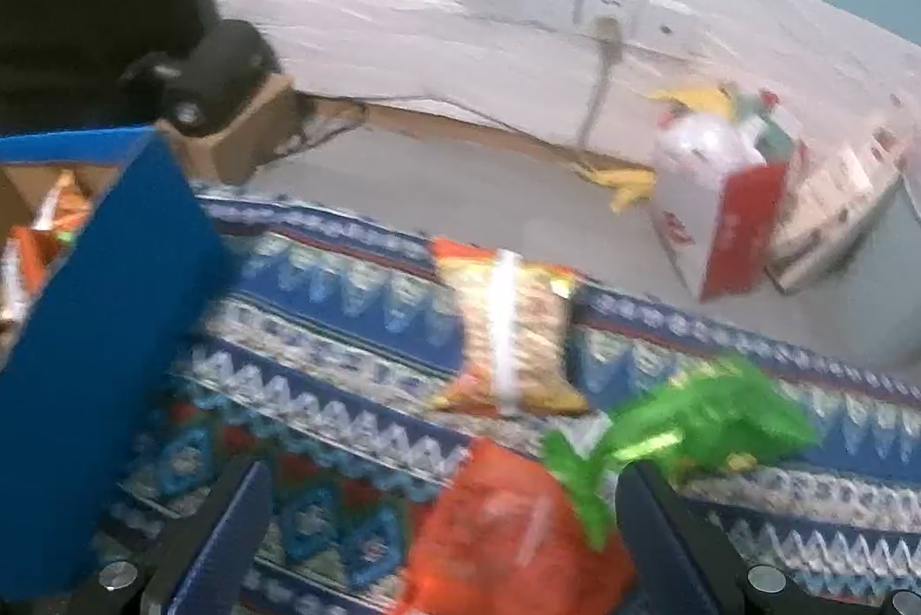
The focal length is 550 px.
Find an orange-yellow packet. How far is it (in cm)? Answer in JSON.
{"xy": [512, 330], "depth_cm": 25.0}
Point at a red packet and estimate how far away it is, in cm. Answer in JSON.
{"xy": [494, 604], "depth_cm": 21.3}
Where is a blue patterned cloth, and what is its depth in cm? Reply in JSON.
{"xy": [865, 534], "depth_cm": 23.5}
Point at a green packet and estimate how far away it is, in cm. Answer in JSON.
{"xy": [706, 427], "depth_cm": 21.7}
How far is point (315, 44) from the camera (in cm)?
87.2
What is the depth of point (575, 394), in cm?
26.2
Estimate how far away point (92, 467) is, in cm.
23.1
